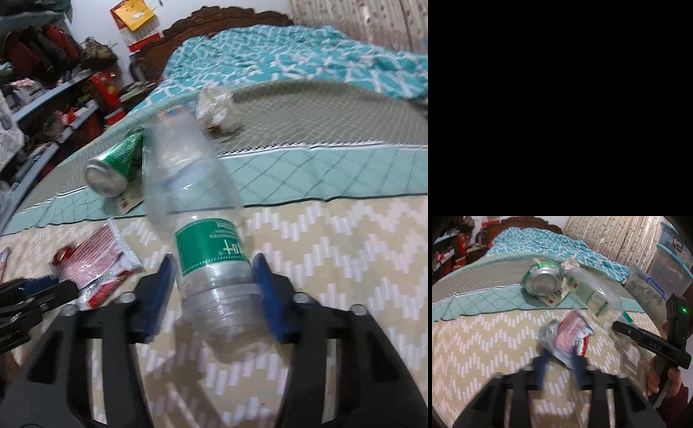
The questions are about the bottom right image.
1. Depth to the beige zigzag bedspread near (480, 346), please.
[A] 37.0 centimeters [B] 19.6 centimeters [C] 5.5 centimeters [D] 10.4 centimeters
[D]
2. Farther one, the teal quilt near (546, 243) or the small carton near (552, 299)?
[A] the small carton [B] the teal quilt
[B]
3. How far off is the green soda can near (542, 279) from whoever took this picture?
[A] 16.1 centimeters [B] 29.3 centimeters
[A]
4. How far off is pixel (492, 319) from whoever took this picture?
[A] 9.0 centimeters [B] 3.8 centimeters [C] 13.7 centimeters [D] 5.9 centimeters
[C]
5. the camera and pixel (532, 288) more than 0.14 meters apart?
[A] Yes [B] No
[A]
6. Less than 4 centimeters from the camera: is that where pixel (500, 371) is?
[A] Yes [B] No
[B]
